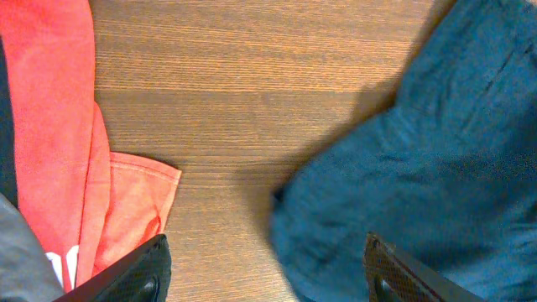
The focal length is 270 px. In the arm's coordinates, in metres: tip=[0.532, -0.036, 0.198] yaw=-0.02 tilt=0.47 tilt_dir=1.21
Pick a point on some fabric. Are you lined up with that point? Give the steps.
Fabric: at (424, 180)
Where the gripper would land: (236, 180)
Offset right in the picture ≈ 0.232 m
Offset up in the picture ≈ -0.003 m
Picture right, in the arm's axes = (cos(yaw), sin(yaw)) = (cos(-0.02), sin(-0.02)) = (1.000, -0.020)
Picture up, in the arm's axes = (-sin(yaw), cos(yaw)) = (0.020, 1.000)
Move = offset right · picture right + offset up · picture up = 0.232 · (1.000, -0.020) + (-0.003) · (0.020, 1.000) = (0.232, -0.008) m
Target = tip + move = (0.532, -0.036) + (0.232, -0.008) = (0.764, -0.044) m
Distance to move = √(0.232² + (-0.008)²) = 0.232 m
Lined up (within 0.02 m)? 0.232 ≥ 0.02, so no
